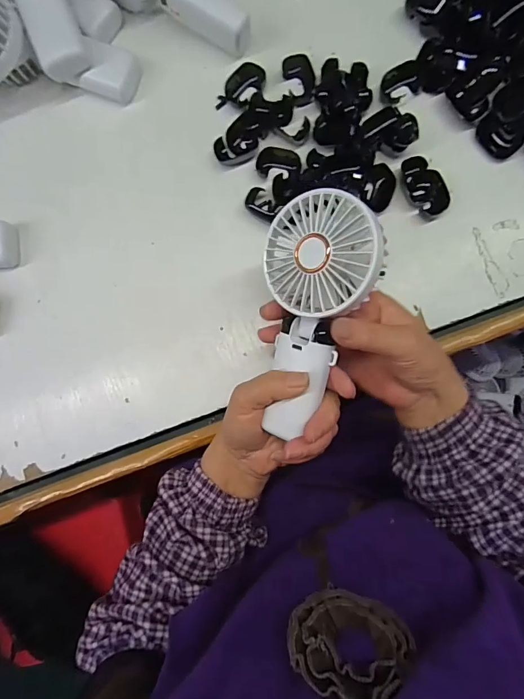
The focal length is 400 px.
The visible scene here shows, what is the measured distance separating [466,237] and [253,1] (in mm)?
323

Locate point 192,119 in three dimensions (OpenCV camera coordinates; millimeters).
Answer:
(-69, -230, 399)

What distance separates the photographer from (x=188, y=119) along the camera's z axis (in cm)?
39.8

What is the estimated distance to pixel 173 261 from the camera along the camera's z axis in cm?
39.9

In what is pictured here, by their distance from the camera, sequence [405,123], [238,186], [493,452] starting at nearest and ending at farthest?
1. [493,452]
2. [405,123]
3. [238,186]

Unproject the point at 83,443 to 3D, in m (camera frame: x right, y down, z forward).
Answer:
(-0.176, 0.093, 0.395)

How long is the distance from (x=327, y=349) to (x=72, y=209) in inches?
11.92

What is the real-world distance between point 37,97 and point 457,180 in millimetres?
434

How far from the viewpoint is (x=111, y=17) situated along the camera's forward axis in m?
0.398

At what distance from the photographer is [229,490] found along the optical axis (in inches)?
13.26

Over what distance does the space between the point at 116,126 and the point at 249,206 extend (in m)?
0.160

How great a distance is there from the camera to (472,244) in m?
0.379

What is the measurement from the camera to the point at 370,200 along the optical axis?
37.8cm

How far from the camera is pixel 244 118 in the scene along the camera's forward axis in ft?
1.269

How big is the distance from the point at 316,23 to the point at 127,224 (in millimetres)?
280

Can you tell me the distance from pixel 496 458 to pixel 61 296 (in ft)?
1.376

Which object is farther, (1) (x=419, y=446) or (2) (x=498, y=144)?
(2) (x=498, y=144)

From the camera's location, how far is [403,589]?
11.29 inches

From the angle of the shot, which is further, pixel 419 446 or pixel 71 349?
pixel 71 349

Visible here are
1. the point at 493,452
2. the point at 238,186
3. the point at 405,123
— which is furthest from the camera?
the point at 238,186

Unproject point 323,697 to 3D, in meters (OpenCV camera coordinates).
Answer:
(0.033, 0.184, 0.211)

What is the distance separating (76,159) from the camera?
40.4cm

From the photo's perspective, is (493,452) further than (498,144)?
No
